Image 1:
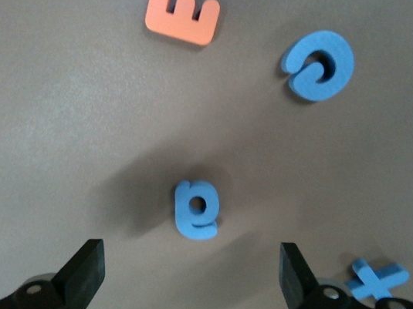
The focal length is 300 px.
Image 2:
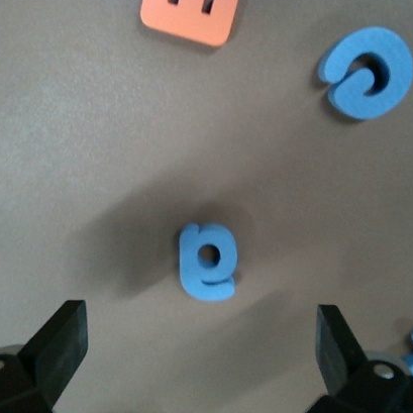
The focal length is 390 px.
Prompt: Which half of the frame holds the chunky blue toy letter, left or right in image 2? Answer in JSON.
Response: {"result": "right"}

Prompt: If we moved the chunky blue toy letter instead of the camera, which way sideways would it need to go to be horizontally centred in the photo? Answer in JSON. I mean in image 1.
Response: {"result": "left"}

